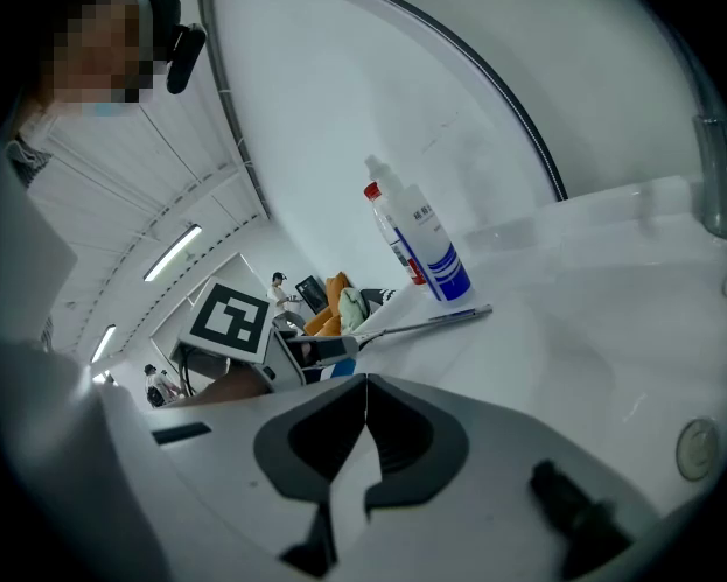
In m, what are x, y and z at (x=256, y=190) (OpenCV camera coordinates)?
(-1.802, -1.673, 2.460)

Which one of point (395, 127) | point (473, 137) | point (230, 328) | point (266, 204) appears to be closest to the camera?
point (230, 328)

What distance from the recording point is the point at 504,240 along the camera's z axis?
251mm

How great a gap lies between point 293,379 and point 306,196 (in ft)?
3.948

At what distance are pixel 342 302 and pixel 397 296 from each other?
3.229 ft

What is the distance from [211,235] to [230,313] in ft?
13.527

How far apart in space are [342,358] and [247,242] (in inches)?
166.41

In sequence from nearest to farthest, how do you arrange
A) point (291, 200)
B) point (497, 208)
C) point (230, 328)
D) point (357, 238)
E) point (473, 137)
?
point (230, 328)
point (473, 137)
point (497, 208)
point (357, 238)
point (291, 200)

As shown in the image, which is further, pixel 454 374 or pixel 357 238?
pixel 357 238

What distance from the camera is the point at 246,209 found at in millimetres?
3013

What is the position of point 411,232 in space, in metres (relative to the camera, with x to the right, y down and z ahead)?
(0.063, -0.076, 0.220)

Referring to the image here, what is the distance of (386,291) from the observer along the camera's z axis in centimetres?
92.4

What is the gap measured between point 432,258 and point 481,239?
16.5 centimetres

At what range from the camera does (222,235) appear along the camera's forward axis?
10.170ft

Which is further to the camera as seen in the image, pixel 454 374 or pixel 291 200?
pixel 291 200

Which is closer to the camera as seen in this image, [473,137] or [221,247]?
[473,137]

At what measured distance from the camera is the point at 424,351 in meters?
0.209

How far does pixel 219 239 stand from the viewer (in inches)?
125.04

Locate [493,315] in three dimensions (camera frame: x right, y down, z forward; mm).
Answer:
(151, 29, 178)

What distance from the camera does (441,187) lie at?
1.059ft

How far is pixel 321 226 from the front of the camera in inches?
48.93

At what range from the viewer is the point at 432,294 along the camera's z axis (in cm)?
29.7

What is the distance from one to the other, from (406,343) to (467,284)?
0.413 ft
